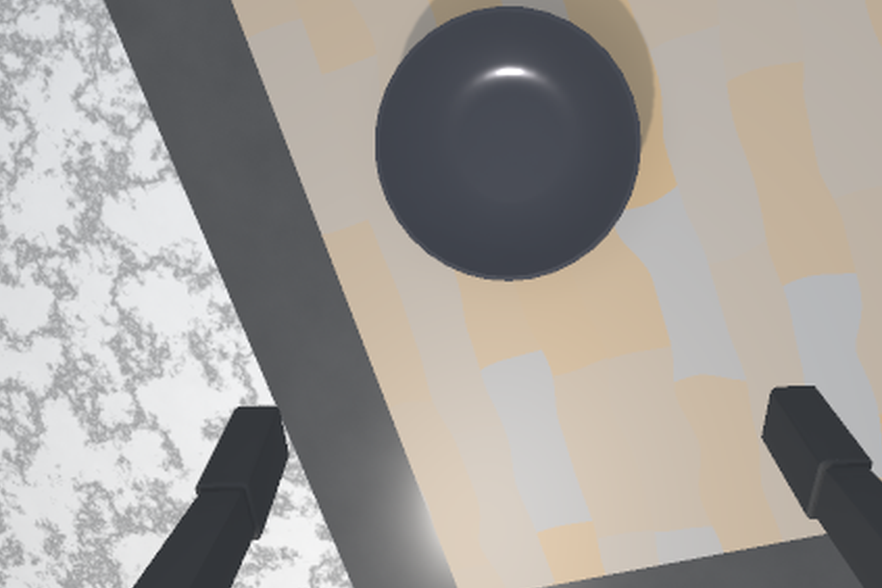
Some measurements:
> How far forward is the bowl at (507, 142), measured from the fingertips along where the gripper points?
13.0 inches
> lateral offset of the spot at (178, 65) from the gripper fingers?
8.4 inches to the left
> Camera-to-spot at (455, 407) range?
19.8 inches
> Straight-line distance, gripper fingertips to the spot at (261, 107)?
15.8 inches
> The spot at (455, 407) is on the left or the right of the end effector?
left
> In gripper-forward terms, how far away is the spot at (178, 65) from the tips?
15.2 inches
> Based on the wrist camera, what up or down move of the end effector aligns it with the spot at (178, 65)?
0.3 inches up
